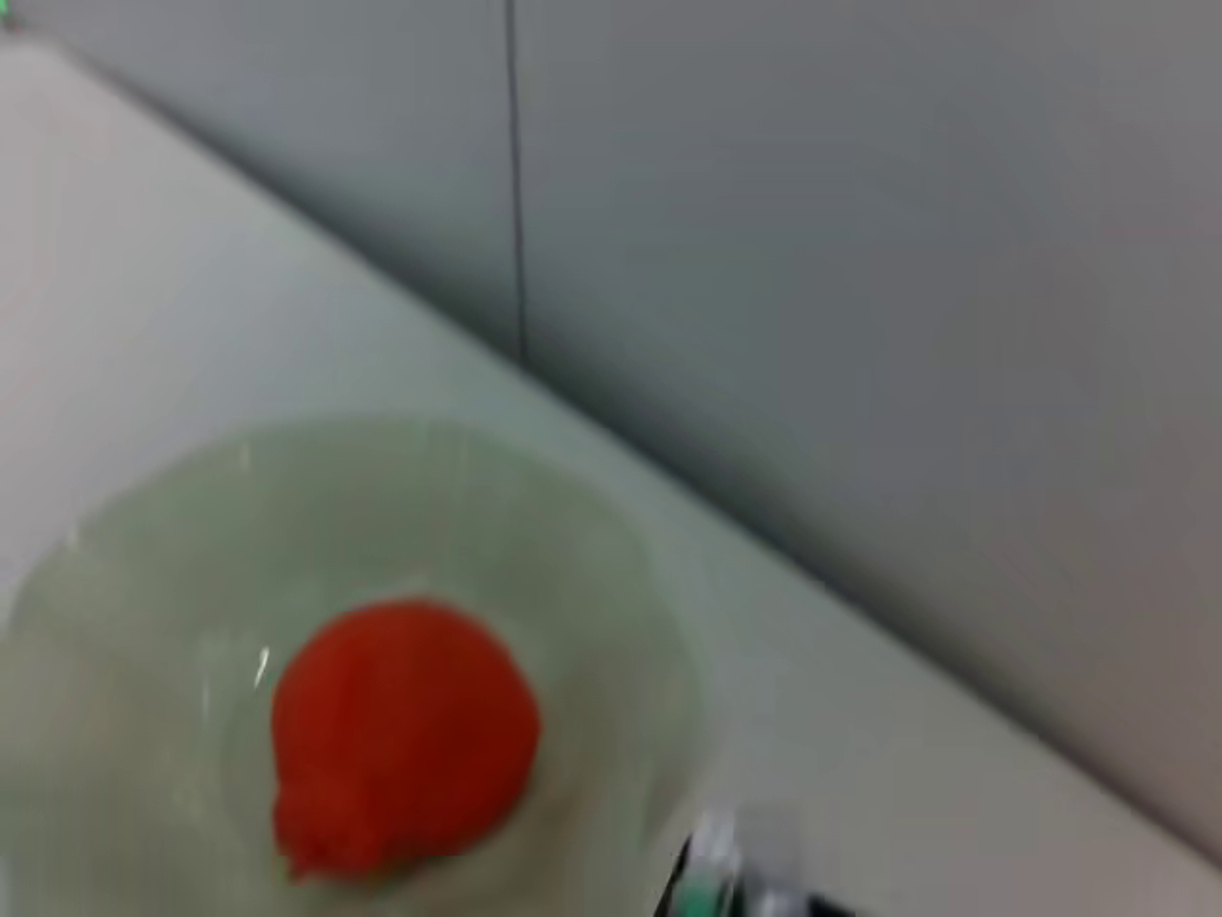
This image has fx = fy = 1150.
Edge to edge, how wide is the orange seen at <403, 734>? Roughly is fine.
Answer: 8 centimetres.
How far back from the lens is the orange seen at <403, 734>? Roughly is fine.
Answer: 34 centimetres.
